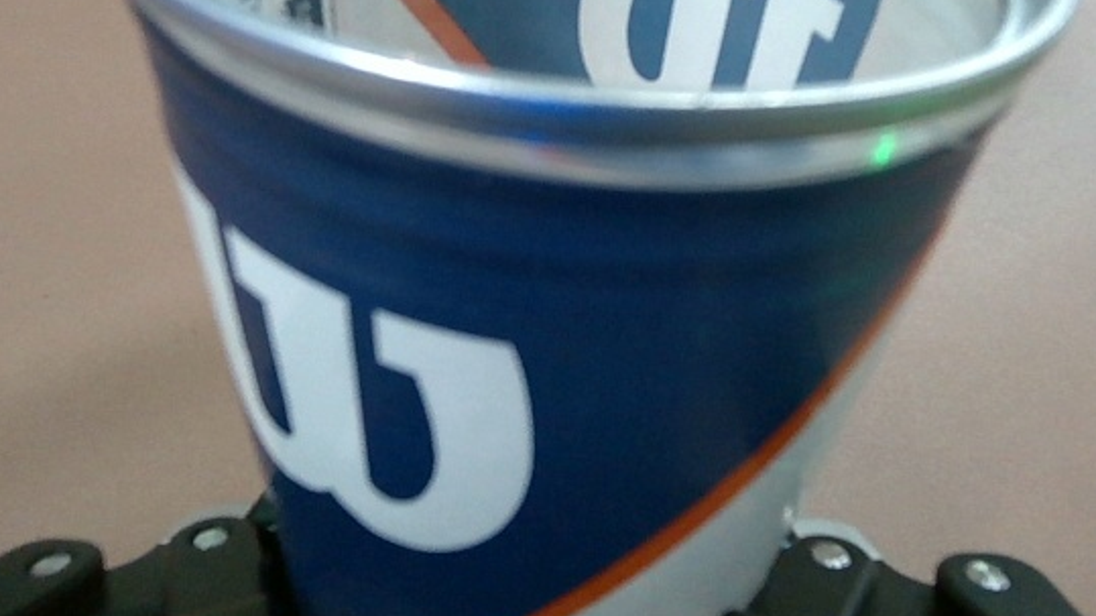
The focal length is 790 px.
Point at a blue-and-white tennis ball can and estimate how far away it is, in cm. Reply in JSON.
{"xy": [584, 88], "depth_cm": 6.2}
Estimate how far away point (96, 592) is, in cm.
9.8
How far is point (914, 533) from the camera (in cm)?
24.9
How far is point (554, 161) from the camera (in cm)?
6.3
